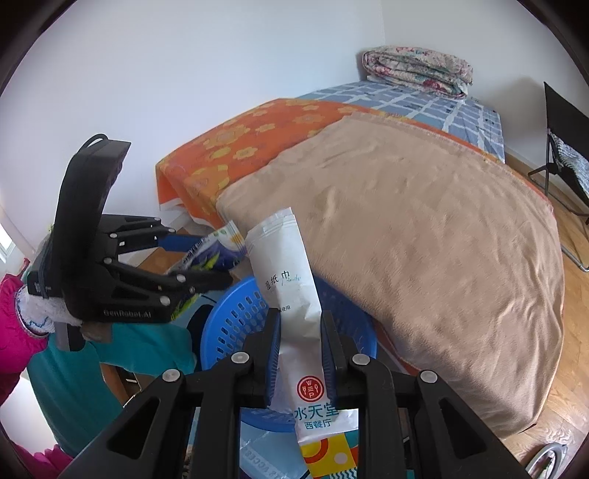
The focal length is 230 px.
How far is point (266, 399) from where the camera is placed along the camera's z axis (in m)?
0.06

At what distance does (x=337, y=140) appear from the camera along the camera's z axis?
0.48 meters

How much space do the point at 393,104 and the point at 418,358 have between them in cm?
101.4

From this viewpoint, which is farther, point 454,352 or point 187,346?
point 187,346

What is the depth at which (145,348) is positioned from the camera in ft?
1.11

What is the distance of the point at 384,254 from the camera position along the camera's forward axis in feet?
0.94

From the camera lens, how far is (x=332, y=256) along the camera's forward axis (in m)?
0.30

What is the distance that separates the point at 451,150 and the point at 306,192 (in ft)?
1.33

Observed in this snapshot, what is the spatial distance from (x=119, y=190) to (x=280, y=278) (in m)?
0.85

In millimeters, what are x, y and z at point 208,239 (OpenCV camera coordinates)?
(-85, -15, 207)

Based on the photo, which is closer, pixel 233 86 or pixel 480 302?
pixel 480 302

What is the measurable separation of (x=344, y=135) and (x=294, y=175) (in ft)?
0.69

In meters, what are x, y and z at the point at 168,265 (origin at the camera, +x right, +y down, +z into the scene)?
(-0.497, 0.037, 0.775)

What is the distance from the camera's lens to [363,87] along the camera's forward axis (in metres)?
1.01

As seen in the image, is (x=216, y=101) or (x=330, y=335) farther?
(x=216, y=101)

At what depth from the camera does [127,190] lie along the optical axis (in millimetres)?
641

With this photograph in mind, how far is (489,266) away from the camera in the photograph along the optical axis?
242mm
